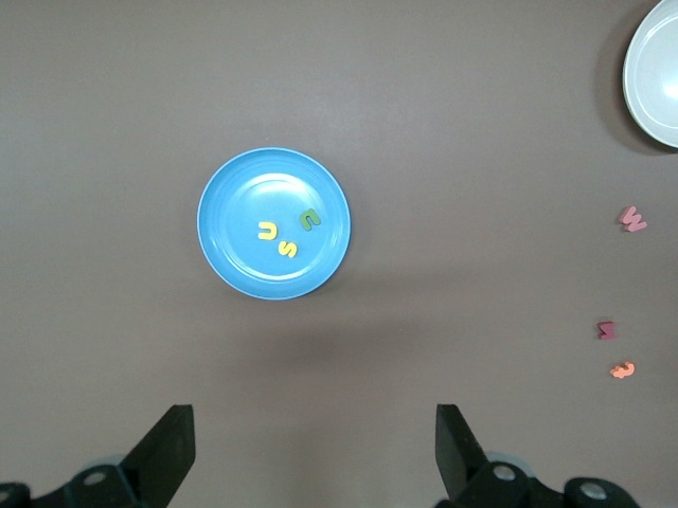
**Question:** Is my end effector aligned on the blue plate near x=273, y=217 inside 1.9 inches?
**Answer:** no

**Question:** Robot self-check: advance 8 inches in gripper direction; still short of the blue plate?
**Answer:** yes

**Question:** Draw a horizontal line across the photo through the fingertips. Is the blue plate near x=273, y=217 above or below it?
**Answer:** above

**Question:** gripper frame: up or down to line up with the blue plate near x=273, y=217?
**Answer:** up

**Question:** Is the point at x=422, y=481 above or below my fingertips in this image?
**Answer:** below

